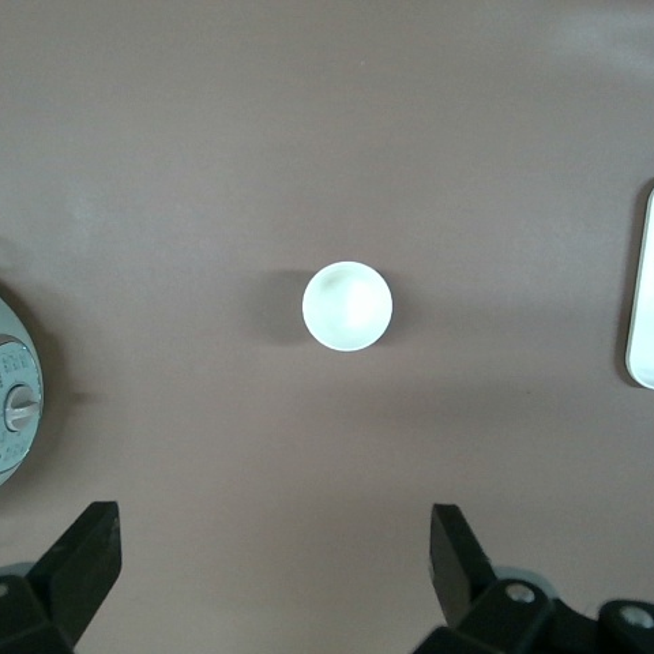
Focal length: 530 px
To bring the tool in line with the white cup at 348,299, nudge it right.
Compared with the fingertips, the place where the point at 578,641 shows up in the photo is lower.
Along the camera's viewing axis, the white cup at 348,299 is 19 inches out.
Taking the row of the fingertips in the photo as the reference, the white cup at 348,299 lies above it.
